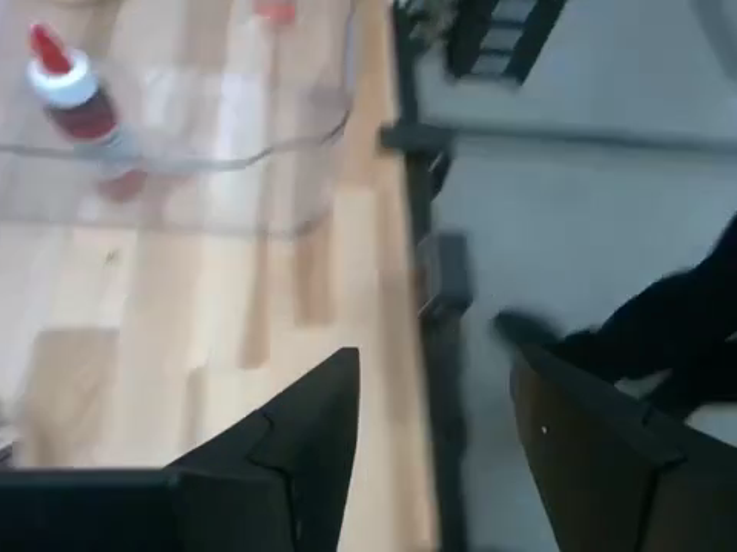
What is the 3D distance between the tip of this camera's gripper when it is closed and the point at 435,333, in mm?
206

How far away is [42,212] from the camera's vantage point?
34.1 centimetres

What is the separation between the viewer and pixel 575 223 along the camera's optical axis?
1.456 m

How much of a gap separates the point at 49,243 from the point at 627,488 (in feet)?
1.196

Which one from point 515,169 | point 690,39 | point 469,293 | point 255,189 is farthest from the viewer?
point 690,39

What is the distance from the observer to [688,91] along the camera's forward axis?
1807 mm

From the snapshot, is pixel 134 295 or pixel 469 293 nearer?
pixel 469 293

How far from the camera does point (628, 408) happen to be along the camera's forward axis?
7.2 centimetres

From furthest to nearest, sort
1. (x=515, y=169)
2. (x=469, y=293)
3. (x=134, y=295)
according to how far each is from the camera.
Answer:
(x=515, y=169) → (x=134, y=295) → (x=469, y=293)

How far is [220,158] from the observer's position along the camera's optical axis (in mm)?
376

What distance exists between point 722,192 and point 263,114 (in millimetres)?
1745

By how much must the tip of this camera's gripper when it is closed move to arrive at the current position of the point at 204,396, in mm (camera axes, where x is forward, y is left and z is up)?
(191, 113, -51)

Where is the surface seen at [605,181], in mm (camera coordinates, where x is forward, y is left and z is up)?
(1548, -759, 302)

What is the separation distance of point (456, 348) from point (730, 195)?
1.760 meters

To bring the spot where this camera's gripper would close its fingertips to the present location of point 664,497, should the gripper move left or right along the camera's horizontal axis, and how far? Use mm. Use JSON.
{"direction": "right", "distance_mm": 18}

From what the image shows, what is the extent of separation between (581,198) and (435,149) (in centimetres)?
126.6

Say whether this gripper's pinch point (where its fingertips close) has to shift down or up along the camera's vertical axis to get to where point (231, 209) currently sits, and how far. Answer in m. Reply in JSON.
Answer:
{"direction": "up", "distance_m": 0.067}

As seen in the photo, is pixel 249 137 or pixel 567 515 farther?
pixel 249 137

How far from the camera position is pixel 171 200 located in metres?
0.356

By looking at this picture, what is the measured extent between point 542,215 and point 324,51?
3.797 feet

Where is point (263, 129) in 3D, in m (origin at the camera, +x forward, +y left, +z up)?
(0.393, 0.081, 0.114)

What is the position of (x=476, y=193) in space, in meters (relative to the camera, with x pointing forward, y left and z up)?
(1.462, -0.322, 0.243)

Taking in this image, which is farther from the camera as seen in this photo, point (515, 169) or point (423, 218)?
point (515, 169)

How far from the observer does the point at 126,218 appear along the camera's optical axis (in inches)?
13.62

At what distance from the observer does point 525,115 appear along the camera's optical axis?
1.638 m

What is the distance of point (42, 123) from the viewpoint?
373mm

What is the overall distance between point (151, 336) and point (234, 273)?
6.4 cm
